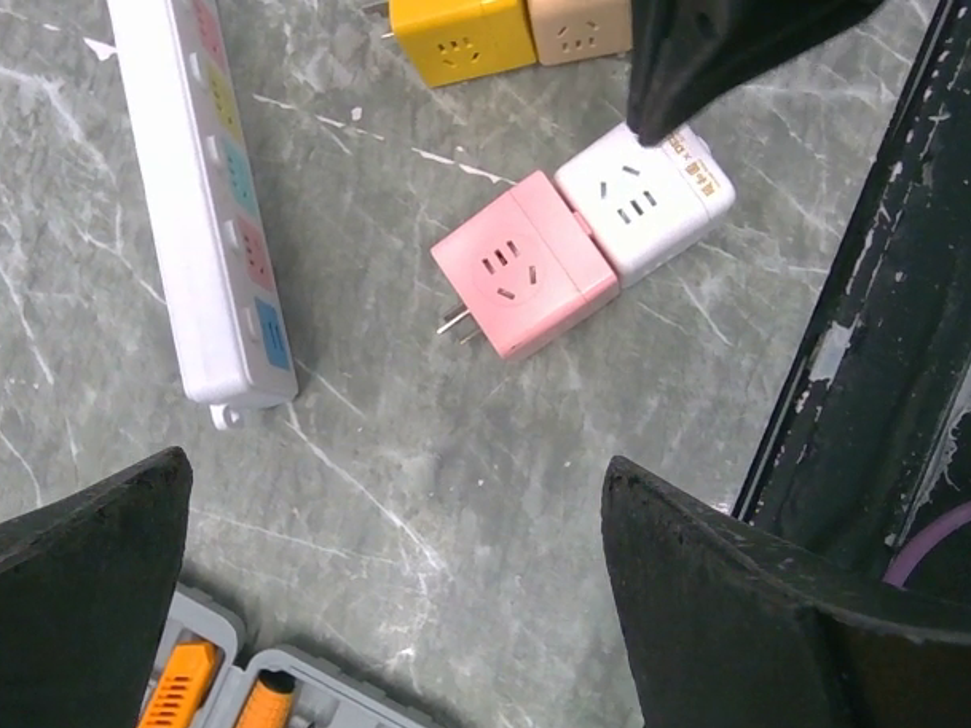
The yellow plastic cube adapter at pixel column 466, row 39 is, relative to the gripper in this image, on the right.
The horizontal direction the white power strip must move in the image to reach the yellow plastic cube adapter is right.
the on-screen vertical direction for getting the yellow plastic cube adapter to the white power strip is down
